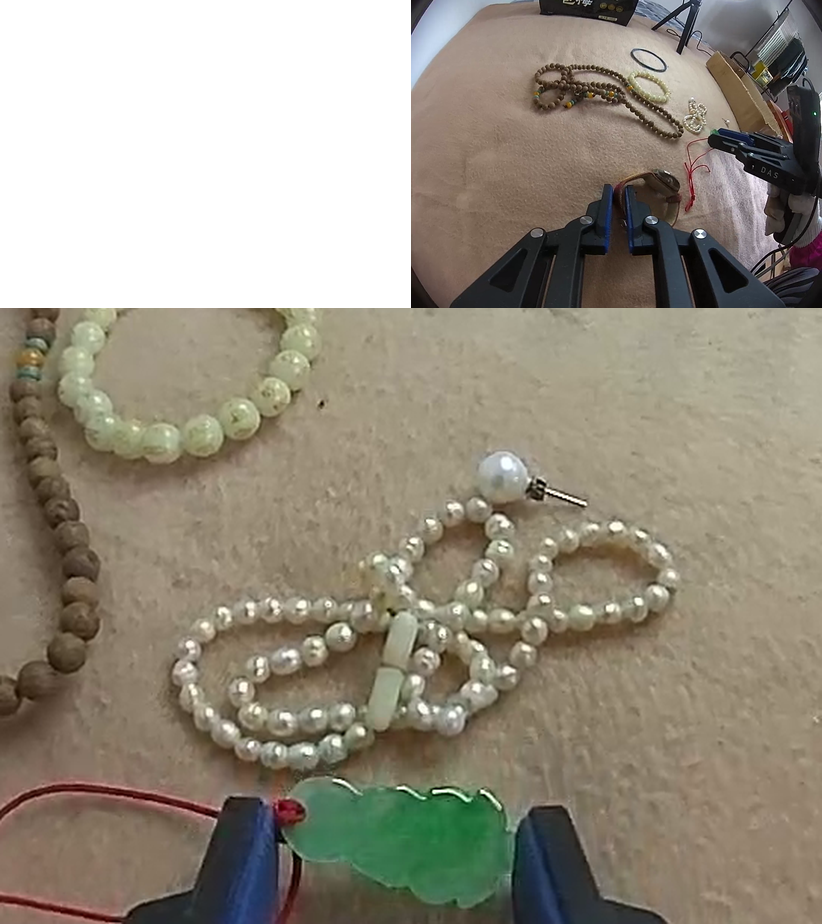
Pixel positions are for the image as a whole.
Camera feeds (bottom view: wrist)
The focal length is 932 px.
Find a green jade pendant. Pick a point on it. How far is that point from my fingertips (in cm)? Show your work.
Where the fingertips would meet: at (388, 840), depth ≈ 12.9 cm
Green jade pendant: at (407, 842), depth ≈ 12.4 cm
Forward = object depth - fingertip depth = 12.4 - 12.9 = -0.5 cm
Right of the fingertips ≈ 0.3 cm
Down from the fingertips ≈ -0.1 cm
Distance = √(forward² + right² + down²) = √((-0.5)² + 0.3² + (-0.1)²) = 0.6 cm
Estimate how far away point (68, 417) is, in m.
0.182
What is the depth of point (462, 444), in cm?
16.6
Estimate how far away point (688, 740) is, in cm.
13.4
